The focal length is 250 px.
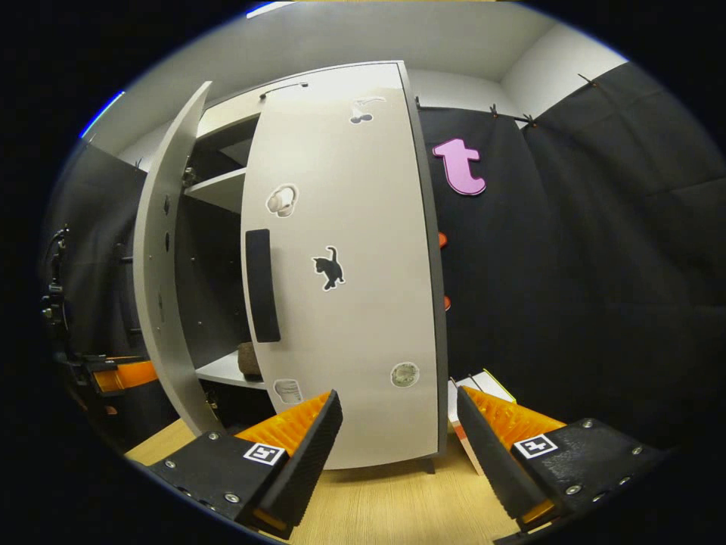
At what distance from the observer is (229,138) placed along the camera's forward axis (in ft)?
1.66

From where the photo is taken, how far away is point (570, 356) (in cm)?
65.1

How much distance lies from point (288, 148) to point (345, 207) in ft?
0.53

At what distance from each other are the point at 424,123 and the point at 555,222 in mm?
773

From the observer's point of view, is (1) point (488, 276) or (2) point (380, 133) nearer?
(2) point (380, 133)

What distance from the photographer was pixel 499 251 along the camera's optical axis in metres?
0.79

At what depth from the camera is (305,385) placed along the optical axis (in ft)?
1.09

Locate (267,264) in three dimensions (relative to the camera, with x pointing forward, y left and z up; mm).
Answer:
(304, 128, 12)

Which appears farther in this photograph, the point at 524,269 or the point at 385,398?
the point at 524,269

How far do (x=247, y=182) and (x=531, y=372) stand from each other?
1140 mm

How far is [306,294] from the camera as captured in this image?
0.34m

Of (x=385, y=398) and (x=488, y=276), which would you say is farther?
(x=488, y=276)

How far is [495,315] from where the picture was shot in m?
0.78

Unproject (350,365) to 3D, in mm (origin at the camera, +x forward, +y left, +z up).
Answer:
(337, 22, -156)

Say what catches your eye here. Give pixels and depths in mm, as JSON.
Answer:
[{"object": "shoe cabinet", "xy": [228, 137], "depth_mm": 500}]

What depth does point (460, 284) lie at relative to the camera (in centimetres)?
81.2

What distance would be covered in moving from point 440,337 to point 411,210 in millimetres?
226

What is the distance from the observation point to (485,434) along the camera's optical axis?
0.08 m
